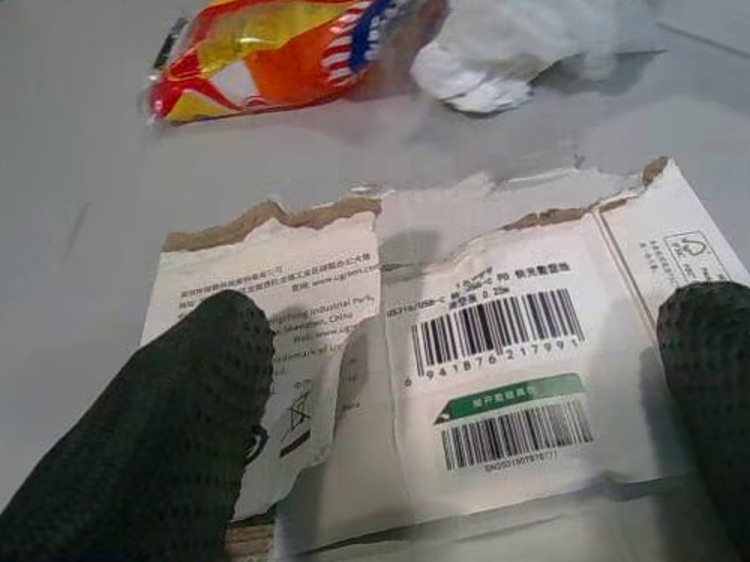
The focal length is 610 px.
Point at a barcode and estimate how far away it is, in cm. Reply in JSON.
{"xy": [555, 424], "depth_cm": 10.3}
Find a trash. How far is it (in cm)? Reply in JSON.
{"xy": [533, 8], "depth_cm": 15.0}
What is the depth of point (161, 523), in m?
0.064
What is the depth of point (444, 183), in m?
0.159
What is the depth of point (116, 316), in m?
0.166
